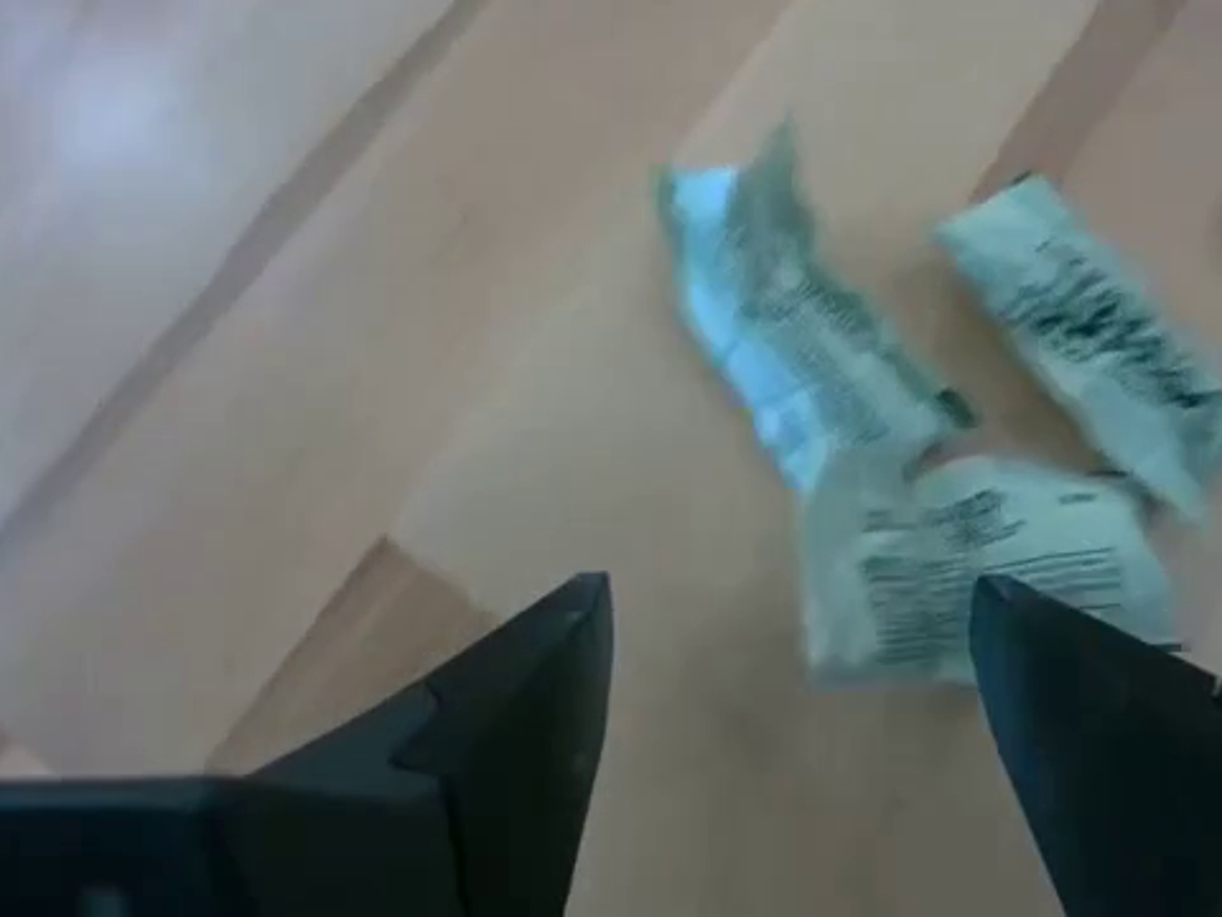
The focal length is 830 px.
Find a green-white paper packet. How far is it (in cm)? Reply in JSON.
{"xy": [1123, 368], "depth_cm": 11.6}
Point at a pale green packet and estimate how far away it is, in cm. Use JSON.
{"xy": [795, 334], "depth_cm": 11.5}
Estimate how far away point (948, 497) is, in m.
0.117
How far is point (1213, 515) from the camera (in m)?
0.119
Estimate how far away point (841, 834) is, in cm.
11.1
